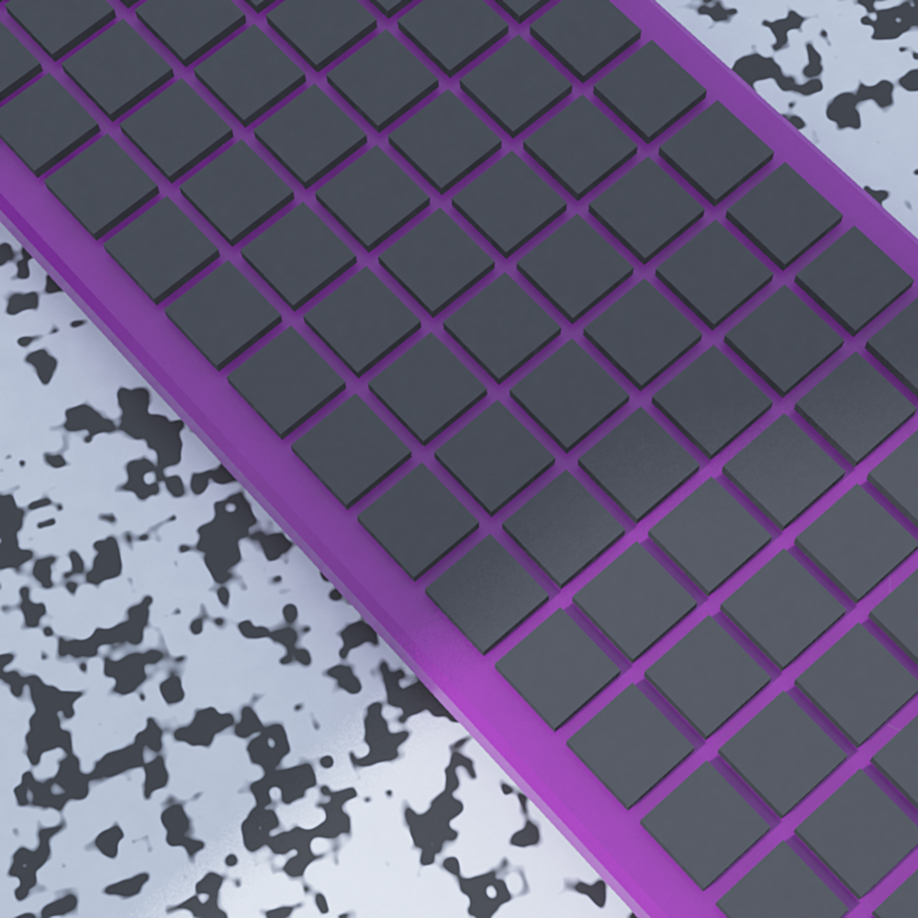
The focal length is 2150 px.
Query: Need depth of the surface at (x=284, y=20) from the camera. Answer in mm. Just the number.
Result: 438
Query: Find the distance between the surface at (x=587, y=386) and the camera. Answer in mm. Just the number.
Result: 406
Query: Find the distance between the surface at (x=384, y=228) and the camera. Answer in mm. Just the number.
Result: 420
Query: distance camera the surface at (x=399, y=114)
Answer in mm. Just the number.
Result: 431
Query: I'd like the distance from the camera to the surface at (x=535, y=848). Answer in mm. Just the number.
Result: 391
Query: What's the z-distance of the surface at (x=893, y=888) from the camera in mm? Just the number.
Result: 373
Query: Depth of the surface at (x=347, y=155) from the viewer in mm? Just the number.
Result: 428
